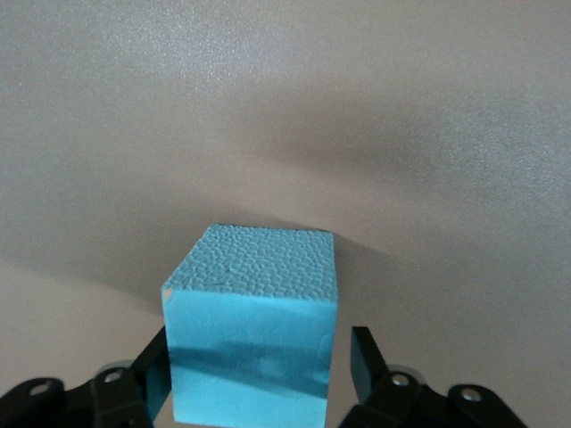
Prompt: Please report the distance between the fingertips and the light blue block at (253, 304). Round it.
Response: 6 centimetres.

